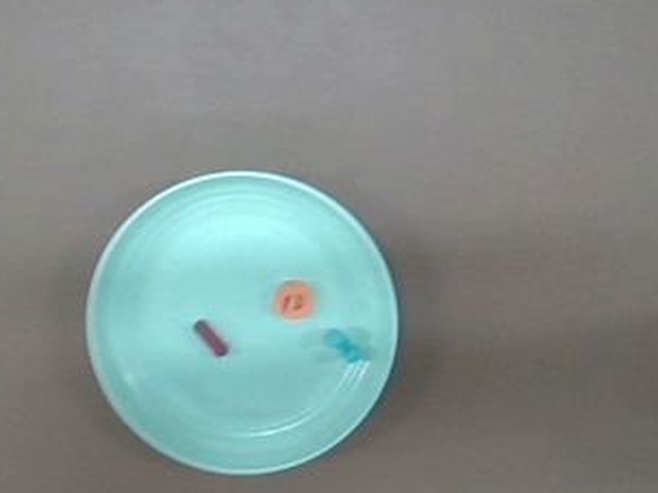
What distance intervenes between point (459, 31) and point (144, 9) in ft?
0.666

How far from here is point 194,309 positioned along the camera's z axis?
550 mm

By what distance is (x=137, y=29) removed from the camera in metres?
0.529

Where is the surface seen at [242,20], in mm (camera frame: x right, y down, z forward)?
(-56, -145, 533)

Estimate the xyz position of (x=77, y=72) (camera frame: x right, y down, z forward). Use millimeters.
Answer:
(-163, -113, 529)

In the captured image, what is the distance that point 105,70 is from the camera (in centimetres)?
53.1

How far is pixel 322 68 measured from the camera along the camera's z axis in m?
0.541

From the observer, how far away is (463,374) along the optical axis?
22.72 inches

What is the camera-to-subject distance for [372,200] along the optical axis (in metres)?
0.556

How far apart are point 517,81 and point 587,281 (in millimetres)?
140

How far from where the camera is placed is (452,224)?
56.2 centimetres

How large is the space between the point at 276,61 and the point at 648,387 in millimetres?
330

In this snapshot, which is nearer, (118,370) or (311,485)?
(118,370)

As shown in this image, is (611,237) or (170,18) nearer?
(170,18)

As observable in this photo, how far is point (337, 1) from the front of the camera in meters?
0.536

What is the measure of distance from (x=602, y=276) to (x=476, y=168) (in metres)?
0.111

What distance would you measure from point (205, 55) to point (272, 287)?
0.157 m

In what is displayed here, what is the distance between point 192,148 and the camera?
542 mm

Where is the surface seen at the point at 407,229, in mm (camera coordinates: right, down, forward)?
(50, -12, 560)

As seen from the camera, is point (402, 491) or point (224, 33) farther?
point (402, 491)

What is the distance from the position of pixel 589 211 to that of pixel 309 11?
0.225 m
